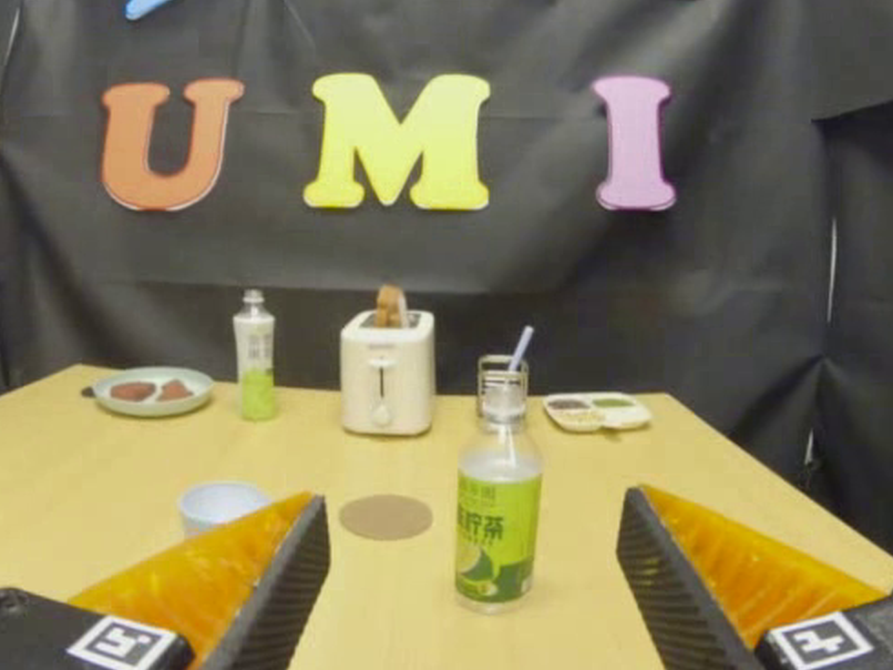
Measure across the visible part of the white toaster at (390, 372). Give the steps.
Physical size ≈ 12.6 cm
Edge pixels: (341, 372), (434, 372)
Apparent size = 434 - 341 = 93 px
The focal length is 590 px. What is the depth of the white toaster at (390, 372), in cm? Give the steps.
Depth = focal length · physical size / apparent size = 590 · 12.6 / 93 = 79.9 cm
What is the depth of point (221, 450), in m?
0.66
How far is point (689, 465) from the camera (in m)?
0.66
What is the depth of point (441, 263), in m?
1.08
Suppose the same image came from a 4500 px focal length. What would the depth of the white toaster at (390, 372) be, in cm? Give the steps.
Depth = focal length · physical size / apparent size = 4500 · 12.6 / 93 = 609.7 cm
